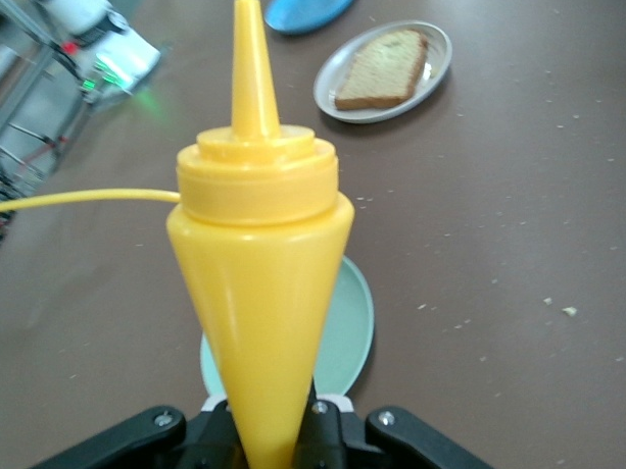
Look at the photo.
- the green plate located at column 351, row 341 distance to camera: 0.388 metres.
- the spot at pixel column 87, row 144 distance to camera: 0.918 metres.
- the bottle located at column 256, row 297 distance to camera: 0.084 metres.
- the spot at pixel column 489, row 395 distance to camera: 0.322 metres.
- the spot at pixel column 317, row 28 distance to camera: 0.749 metres.
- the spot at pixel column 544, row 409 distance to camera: 0.301 metres.
